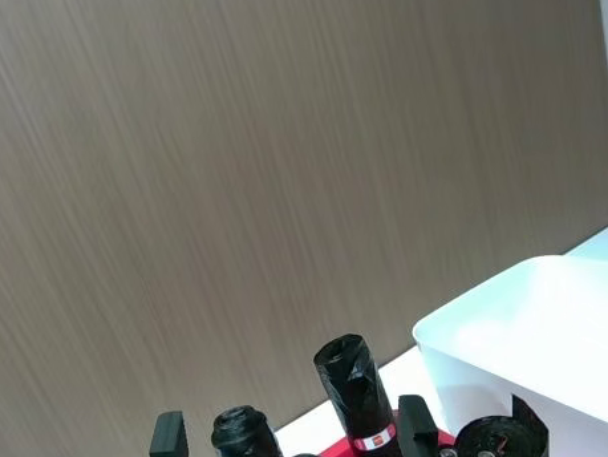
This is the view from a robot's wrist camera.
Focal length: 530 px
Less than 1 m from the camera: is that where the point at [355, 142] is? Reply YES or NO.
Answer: YES
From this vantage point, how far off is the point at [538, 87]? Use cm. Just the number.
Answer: 74.2
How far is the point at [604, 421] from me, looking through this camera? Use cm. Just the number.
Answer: 32.4
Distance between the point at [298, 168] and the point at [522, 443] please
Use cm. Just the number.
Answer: 38.4
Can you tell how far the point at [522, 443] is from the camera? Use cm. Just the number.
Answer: 26.1
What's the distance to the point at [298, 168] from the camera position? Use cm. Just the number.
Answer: 58.3
